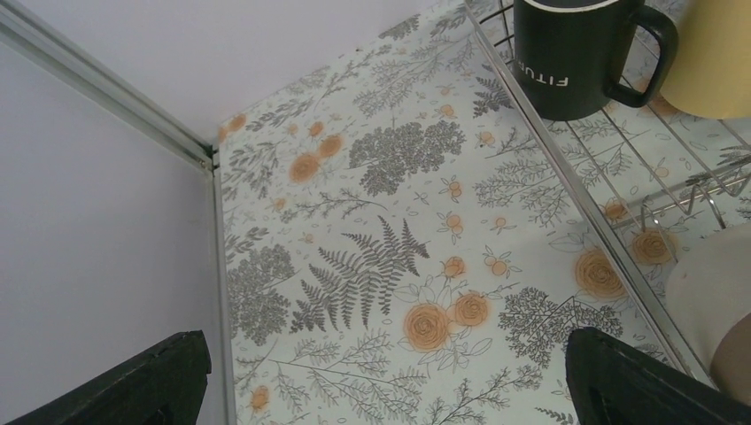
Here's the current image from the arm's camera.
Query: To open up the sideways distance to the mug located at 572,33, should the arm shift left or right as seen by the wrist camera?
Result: left
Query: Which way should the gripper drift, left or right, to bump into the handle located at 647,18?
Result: right
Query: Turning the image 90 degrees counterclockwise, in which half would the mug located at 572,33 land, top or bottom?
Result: top
